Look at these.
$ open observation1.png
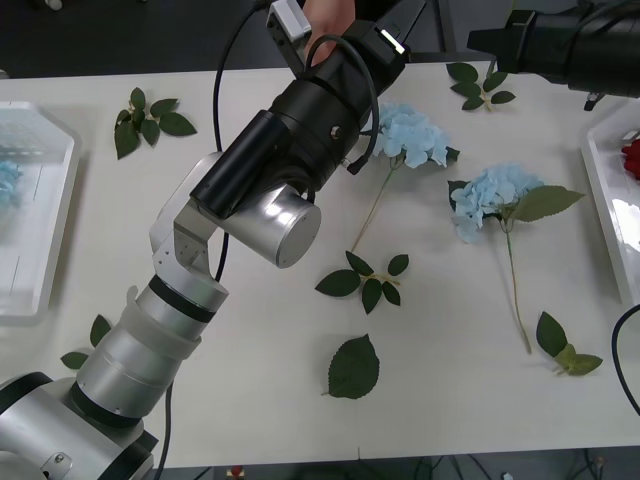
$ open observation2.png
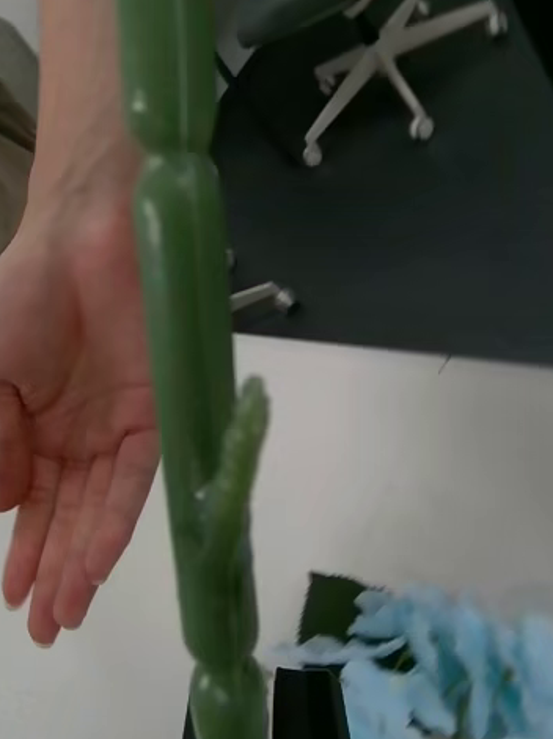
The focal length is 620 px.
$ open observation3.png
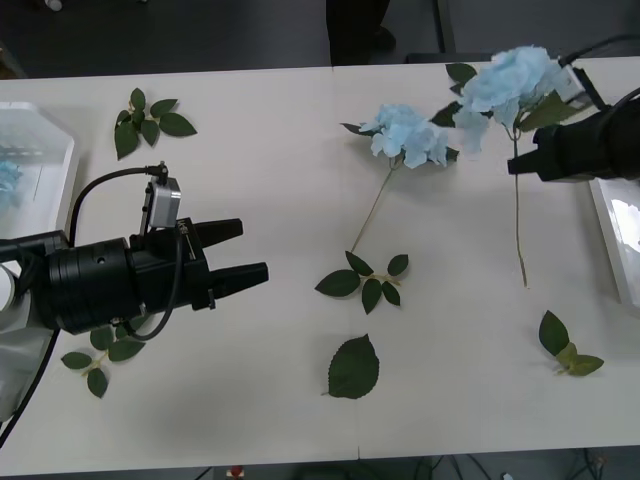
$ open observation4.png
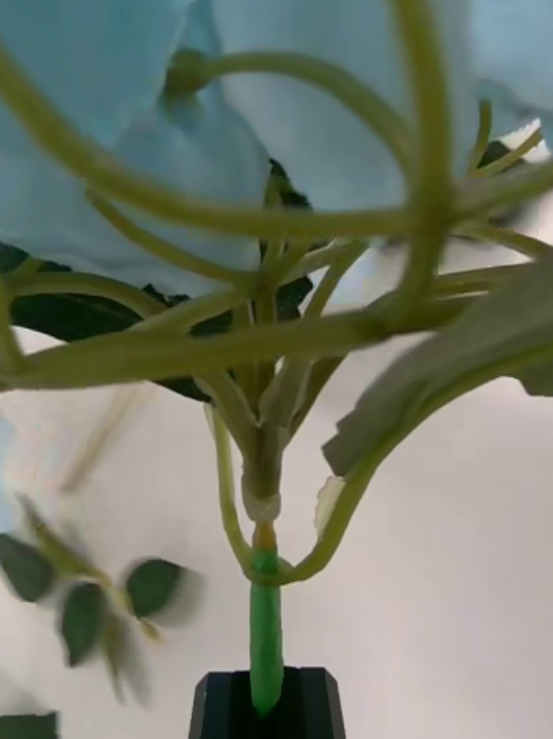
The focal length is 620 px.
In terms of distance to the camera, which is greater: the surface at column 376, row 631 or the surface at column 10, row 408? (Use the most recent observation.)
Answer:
surface at column 10, row 408
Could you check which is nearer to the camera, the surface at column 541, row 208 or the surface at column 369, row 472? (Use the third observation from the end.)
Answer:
surface at column 369, row 472
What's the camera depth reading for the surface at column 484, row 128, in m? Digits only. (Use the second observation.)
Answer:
1.72
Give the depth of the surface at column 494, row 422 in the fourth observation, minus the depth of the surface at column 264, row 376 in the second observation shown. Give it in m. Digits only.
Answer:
-0.30
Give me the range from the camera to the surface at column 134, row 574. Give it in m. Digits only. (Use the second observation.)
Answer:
0.51
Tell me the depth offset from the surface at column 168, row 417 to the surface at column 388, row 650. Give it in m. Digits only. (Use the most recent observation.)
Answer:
-0.06
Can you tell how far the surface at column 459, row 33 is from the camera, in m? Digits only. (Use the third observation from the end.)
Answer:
2.04
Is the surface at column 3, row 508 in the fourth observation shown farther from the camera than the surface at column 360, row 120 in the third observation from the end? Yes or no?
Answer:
No.
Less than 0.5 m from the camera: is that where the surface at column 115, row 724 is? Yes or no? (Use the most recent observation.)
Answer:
Yes.
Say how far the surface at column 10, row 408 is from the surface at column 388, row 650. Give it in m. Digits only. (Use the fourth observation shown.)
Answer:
0.27
